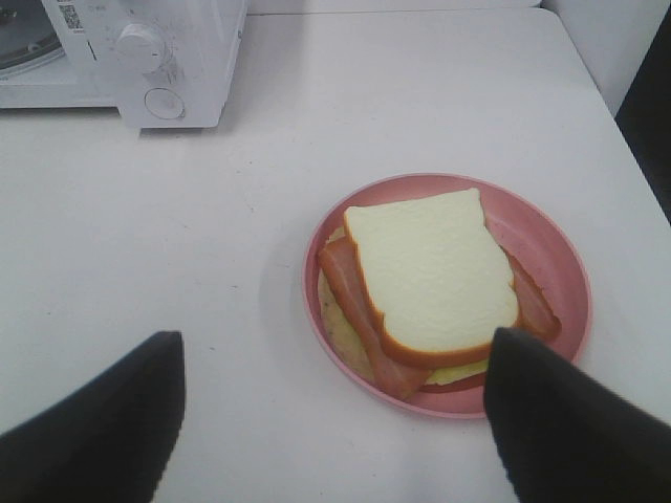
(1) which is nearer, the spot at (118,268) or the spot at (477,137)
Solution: spot at (118,268)
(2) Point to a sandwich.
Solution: (430,278)
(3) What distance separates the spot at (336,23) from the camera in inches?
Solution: 26.6
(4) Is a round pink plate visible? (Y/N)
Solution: Y.
